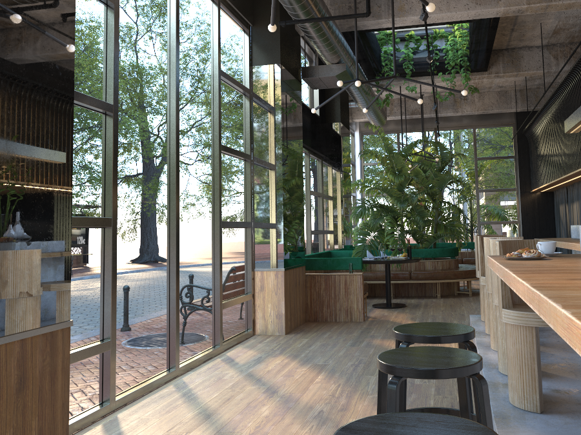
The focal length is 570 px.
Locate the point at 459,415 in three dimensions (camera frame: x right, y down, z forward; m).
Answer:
(0.90, 1.05, 3.07)

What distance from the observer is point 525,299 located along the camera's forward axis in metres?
1.54

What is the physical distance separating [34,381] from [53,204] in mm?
849

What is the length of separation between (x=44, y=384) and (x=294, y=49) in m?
5.73

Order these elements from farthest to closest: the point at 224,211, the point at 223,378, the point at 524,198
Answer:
the point at 524,198 > the point at 224,211 > the point at 223,378

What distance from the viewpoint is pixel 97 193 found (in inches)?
161

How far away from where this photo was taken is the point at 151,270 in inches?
189

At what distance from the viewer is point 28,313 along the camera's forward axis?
2.82 metres

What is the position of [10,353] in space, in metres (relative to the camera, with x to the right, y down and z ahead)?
(-1.25, 0.60, 2.71)

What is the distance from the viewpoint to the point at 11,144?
8.89 ft

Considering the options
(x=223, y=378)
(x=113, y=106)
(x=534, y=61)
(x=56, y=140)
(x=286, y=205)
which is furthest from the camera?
(x=534, y=61)

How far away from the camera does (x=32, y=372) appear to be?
2.84 metres

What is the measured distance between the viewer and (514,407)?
335cm

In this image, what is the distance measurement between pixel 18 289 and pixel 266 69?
4855 mm

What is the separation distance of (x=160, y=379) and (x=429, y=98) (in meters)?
10.8

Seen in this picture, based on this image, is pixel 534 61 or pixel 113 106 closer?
pixel 113 106

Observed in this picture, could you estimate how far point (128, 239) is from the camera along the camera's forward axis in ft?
14.7

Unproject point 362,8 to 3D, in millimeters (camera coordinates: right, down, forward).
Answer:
(951, -2798, 7434)

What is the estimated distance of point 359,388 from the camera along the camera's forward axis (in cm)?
446

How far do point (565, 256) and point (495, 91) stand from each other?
1147 centimetres

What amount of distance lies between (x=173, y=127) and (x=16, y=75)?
2395 millimetres

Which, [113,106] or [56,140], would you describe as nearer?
[56,140]

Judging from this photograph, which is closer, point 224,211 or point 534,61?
point 224,211
